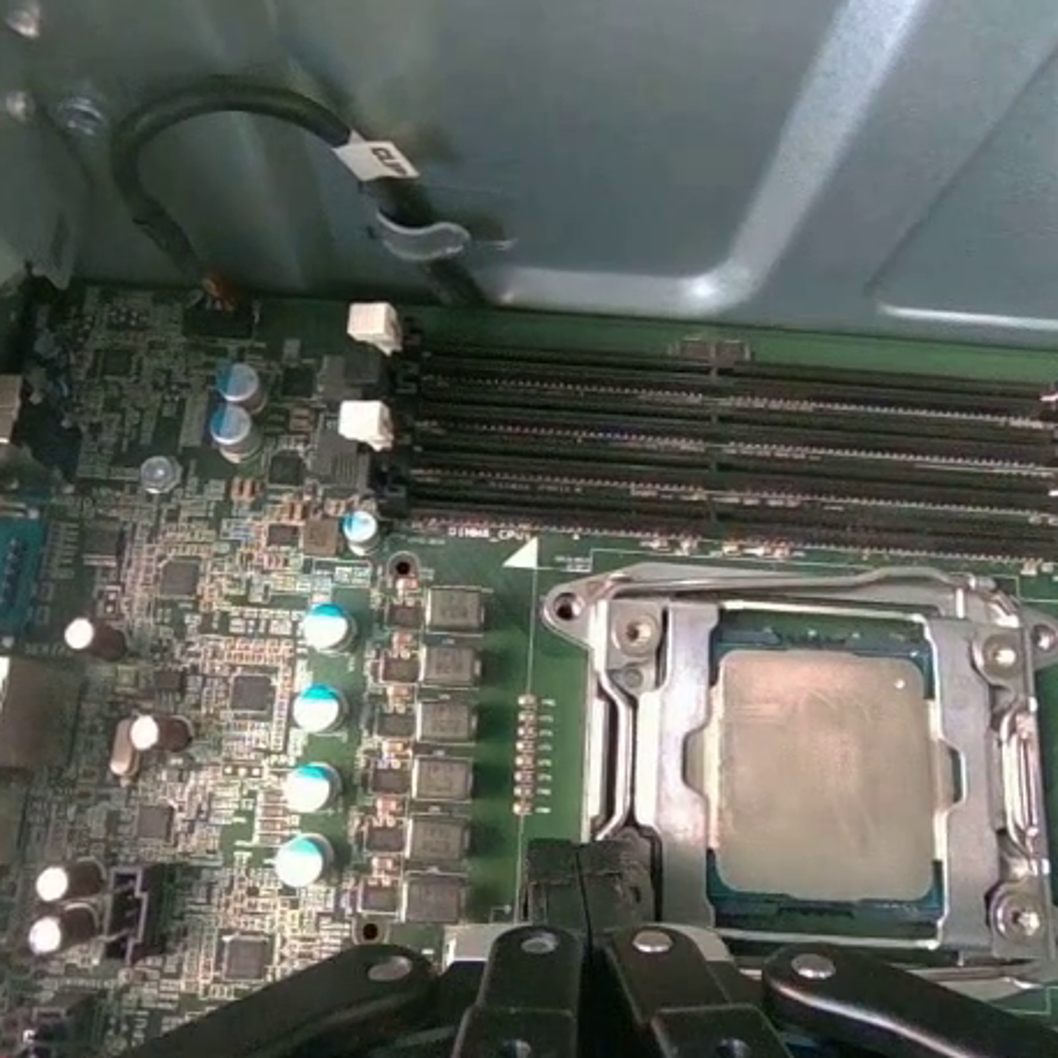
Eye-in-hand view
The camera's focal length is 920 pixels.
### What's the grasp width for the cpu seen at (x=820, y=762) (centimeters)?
About 4.1 centimeters.

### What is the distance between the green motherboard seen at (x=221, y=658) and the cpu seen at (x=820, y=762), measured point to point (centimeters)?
About 11.2 centimeters.

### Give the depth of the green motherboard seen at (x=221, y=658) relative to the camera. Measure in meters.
About 0.173 meters.

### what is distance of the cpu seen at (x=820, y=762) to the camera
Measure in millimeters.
About 164 millimeters.

